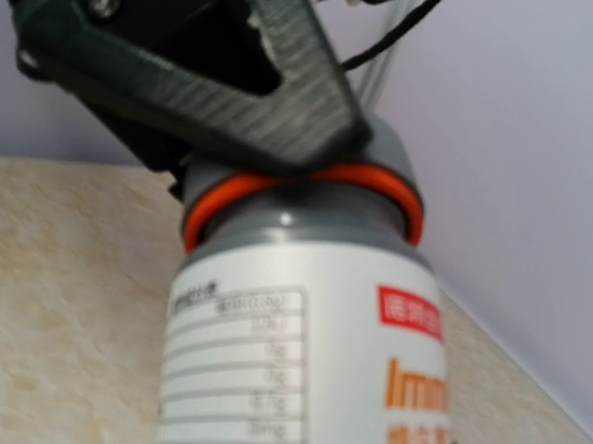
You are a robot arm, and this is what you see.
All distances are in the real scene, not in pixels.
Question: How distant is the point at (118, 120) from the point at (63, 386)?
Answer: around 285 millimetres

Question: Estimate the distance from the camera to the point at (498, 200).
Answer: around 658 millimetres

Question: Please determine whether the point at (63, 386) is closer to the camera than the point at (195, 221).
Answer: nope

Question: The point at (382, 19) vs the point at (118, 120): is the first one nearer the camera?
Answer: nope

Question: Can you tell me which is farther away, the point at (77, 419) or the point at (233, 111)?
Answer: the point at (77, 419)

